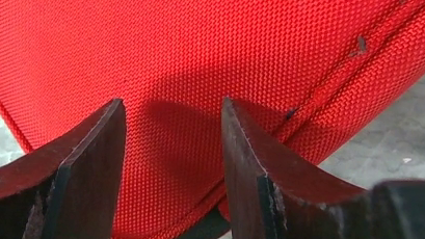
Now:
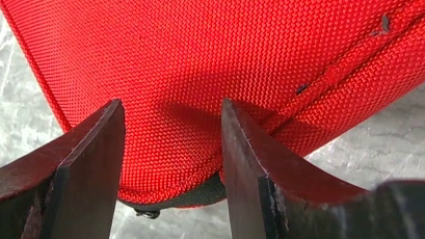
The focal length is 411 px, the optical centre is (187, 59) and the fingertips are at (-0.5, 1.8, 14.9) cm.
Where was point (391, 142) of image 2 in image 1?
[350, 149]
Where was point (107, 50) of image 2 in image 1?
[79, 73]
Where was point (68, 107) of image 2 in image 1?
[34, 136]
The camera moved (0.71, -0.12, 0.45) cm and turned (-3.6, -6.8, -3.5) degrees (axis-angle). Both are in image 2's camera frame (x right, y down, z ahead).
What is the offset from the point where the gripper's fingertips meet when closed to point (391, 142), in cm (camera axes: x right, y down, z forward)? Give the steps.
Match in image 1: (350, 149)
Lens distortion: small, but there's too little parallax to triangulate reliably
Depth by eye ~ 19.7 cm
Right of the camera ~ 9.9 cm
Down from the camera ~ 4.1 cm
Offset = (right, down, depth) - fingertips = (9.9, 4.1, 19.7) - (-0.5, 1.8, 14.9) = (10.4, 2.3, 4.8) cm
Between the fingers? no
